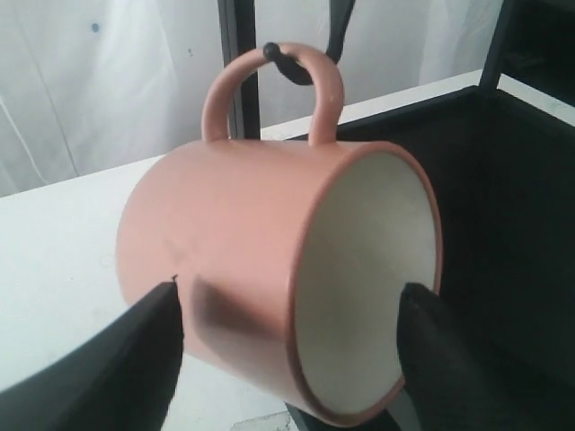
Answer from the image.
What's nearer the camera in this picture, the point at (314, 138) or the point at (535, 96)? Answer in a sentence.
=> Comparing the point at (314, 138) and the point at (535, 96), the smaller distance from the camera belongs to the point at (314, 138).
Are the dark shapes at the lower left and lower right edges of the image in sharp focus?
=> No, they appear blurred and out of focus.
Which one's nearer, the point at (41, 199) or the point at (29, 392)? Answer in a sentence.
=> The nearer to the camera, of the point at (41, 199) and the point at (29, 392), is the point at (29, 392).
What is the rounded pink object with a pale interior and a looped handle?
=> It is a mug, tilted on its side with its handle uppermost.
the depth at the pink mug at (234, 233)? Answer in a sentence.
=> The pink mug at (234, 233) lies at roughly 12.0 cm from the camera.
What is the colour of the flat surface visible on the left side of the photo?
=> White or off-white
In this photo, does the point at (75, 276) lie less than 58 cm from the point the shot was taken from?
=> yes
